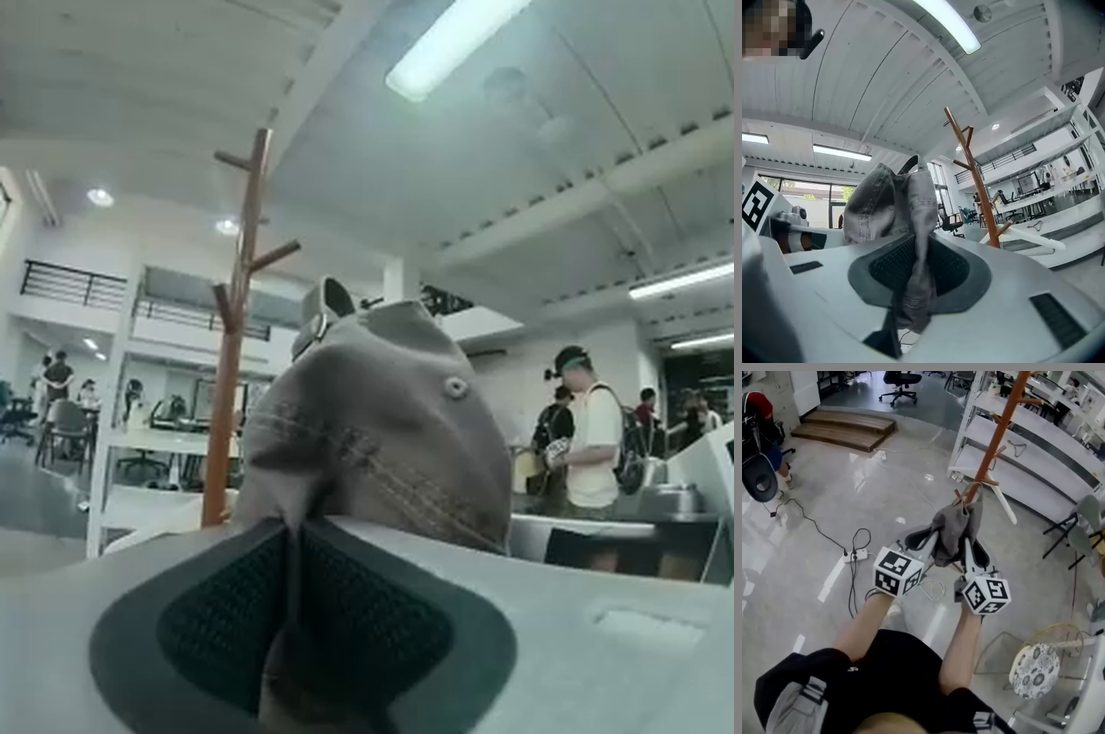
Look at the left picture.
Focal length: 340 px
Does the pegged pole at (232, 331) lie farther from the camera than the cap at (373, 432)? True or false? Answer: true
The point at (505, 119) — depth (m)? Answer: 1.630
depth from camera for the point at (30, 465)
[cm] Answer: 249.0
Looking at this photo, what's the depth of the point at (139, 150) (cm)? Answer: 166.8
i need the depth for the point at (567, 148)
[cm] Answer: 179.7
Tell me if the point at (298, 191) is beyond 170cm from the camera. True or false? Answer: true
